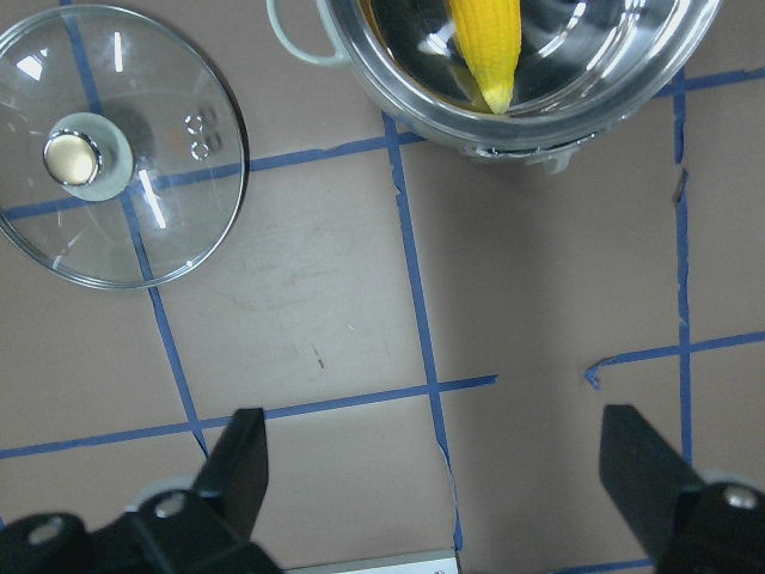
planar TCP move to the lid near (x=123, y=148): 23.6cm to the left and 8.6cm up
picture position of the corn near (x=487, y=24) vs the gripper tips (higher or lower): Higher
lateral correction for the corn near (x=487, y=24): Right
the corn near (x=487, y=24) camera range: 36.9cm
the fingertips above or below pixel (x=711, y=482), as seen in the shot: Above
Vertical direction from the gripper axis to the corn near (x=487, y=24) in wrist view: Up
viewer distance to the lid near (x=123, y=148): 45.2cm
